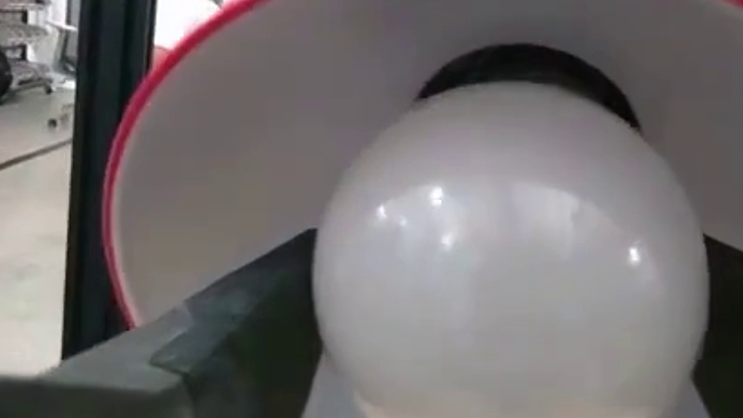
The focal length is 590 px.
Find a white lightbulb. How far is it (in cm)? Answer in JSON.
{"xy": [509, 278], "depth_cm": 6.8}
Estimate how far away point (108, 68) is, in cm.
36.2
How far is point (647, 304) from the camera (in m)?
0.07
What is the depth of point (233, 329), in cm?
6.9
